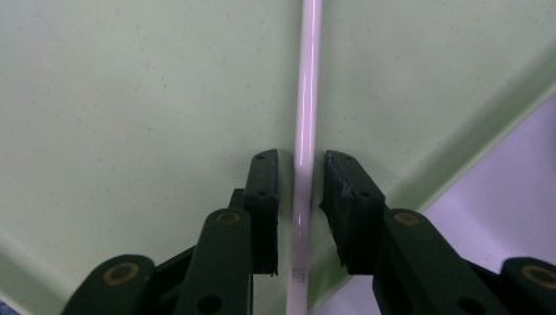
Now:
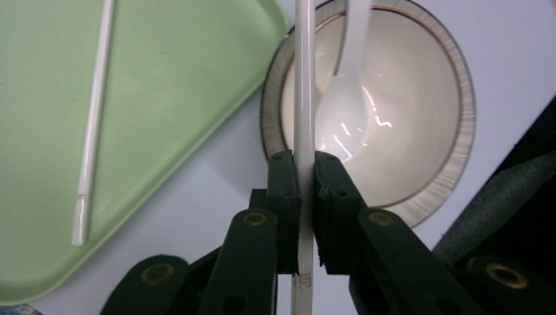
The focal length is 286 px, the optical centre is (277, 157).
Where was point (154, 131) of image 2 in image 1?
[376, 138]
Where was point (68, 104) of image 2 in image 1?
[241, 93]
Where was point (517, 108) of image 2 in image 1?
out of view
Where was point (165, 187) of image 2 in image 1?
hidden
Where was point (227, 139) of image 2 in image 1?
[498, 150]
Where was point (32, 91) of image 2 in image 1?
[187, 74]
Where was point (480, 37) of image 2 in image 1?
out of view
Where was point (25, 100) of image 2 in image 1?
[179, 90]
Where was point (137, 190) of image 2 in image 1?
hidden
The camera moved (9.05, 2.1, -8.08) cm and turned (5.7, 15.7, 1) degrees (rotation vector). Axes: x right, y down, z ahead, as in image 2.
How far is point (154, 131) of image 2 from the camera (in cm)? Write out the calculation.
Same point in image 1: (376, 138)
Lens distortion: small
Without the rotation = (376, 138) rotated by (-5.7, -15.7, -1) degrees = (294, 166)
Shift in x = 294 − 154 = 140 px
Pixels from centre = 294 − 277 = 17 px
Depth = (focal length × move right − pixels from centre × move ahead) / shift = (286 × 9.05 − 17 × (-8.08)) / 140 = (2588.3 − (-137.36)) / 140 = 2725.66 / 140 = 19.5 cm
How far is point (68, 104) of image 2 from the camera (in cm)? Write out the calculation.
Same point in image 1: (241, 93)
Lens distortion: small
Without the rotation = (241, 93) rotated by (-5.7, -15.7, -1) degrees = (157, 120)
Shift in x = 157 − 68 = 89 px
Pixels from centre = 157 − 277 = -120 px
Depth = (focal length × move right − pixels from centre × move ahead) / shift = (286 × 9.05 − (-120) × (-8.08)) / 89 = (2588.3 − 969.6) / 89 = 1618.7 / 89 = 18.2 cm
